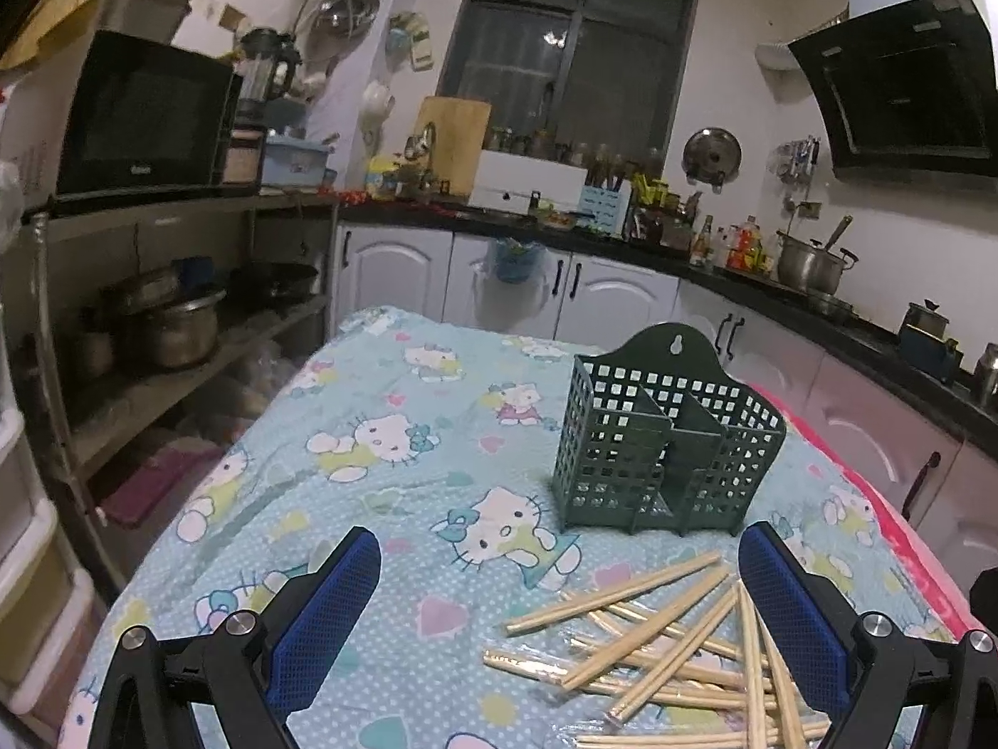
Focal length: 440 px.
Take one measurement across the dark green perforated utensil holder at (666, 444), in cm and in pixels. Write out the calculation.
Actual span: about 17.5 cm
Edges: (663, 528), (680, 324)
Span in pixels = sqrt((680 - 663)^2 + (528 - 324)^2) = 205 px
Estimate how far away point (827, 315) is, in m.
0.946
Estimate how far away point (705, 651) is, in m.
0.248
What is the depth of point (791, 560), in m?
0.088
